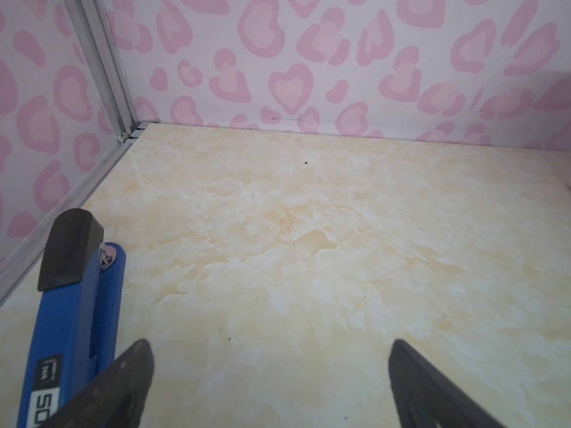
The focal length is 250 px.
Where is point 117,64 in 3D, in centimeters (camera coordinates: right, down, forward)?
(-27.0, -22.4, 37.5)

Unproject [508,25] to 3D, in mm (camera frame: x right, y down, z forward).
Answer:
(311, -246, 369)

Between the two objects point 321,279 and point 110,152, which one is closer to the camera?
point 321,279

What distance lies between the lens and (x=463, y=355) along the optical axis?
0.648 feet

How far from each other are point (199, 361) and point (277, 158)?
262 mm

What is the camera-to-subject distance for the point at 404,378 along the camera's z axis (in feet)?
0.283

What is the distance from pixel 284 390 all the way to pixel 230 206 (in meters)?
0.181

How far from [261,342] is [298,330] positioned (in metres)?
0.030

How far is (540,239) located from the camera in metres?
0.295

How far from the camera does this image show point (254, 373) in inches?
6.92

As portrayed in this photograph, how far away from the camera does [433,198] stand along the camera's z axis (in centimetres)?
32.8

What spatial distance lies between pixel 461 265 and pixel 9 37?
0.524 metres

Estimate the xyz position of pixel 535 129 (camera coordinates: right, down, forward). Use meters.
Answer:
(0.434, -0.138, 0.465)

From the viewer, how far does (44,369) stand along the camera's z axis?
0.128m

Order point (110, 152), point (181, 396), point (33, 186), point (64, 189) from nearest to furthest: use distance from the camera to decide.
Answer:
point (181, 396) < point (33, 186) < point (64, 189) < point (110, 152)

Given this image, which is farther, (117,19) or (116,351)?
(117,19)

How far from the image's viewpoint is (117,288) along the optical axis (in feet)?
0.660

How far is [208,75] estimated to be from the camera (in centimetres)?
39.7

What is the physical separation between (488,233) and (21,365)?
0.438m

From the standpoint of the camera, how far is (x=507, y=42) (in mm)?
381

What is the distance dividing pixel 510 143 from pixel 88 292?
2.140 ft

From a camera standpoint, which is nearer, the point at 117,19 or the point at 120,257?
the point at 120,257

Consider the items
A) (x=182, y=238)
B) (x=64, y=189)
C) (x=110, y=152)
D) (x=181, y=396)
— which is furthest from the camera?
(x=110, y=152)
